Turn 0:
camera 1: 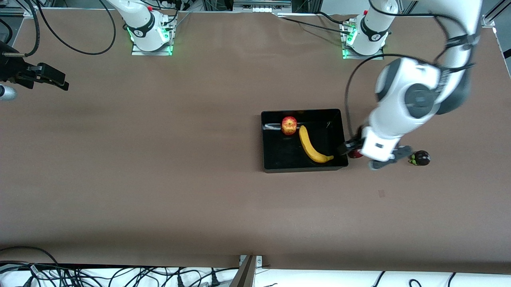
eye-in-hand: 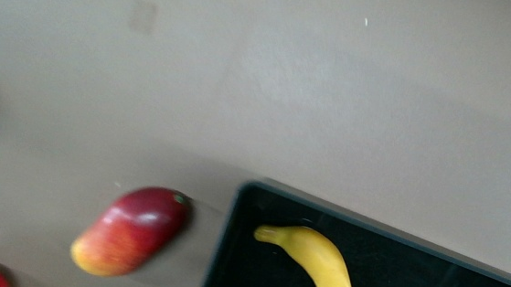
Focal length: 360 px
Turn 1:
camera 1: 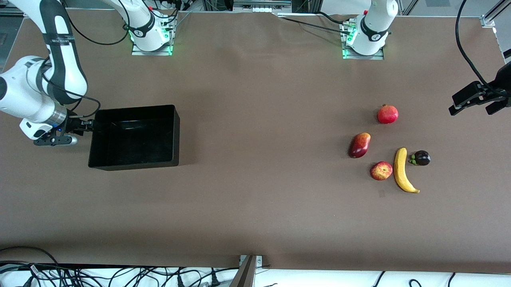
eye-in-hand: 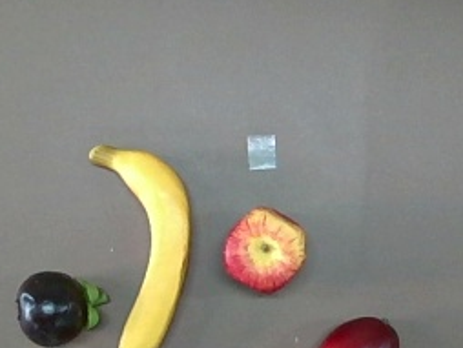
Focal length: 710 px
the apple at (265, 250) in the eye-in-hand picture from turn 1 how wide Probably around 6.3 cm.
